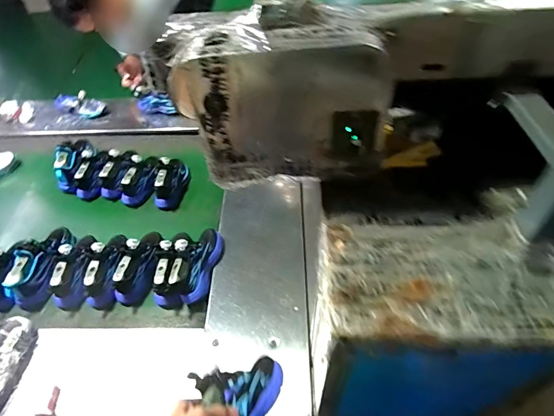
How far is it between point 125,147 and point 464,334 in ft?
4.11

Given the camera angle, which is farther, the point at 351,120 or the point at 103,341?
the point at 103,341

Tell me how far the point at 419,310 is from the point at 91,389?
71.6 cm

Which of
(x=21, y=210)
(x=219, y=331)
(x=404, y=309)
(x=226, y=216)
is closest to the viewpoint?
(x=404, y=309)

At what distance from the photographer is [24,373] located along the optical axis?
2.673 ft

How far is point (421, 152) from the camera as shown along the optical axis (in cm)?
58.8

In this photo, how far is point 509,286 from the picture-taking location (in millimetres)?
472

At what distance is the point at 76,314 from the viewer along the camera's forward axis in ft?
3.12

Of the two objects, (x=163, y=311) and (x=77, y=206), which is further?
(x=77, y=206)

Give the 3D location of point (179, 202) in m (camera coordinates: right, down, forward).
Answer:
(-0.317, -0.018, 1.205)

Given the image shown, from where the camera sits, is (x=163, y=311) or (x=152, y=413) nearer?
(x=152, y=413)

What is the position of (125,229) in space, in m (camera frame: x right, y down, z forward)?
(-0.482, 0.068, 1.176)

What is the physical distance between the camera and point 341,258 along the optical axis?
501 mm

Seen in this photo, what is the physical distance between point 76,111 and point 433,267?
4.819 ft

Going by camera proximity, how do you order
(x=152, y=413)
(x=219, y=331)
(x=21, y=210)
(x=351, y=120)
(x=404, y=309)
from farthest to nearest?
1. (x=21, y=210)
2. (x=219, y=331)
3. (x=152, y=413)
4. (x=351, y=120)
5. (x=404, y=309)

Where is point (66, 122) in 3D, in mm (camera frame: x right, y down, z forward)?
(-838, -342, 1465)

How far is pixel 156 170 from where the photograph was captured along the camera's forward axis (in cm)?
118.2

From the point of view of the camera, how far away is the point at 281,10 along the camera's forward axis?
450 mm

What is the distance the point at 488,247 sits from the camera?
50.6 centimetres

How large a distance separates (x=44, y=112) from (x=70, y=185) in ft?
1.93

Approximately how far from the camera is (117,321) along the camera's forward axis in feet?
3.11

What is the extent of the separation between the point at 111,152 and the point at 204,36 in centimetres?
89.8

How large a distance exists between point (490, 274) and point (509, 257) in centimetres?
3.8
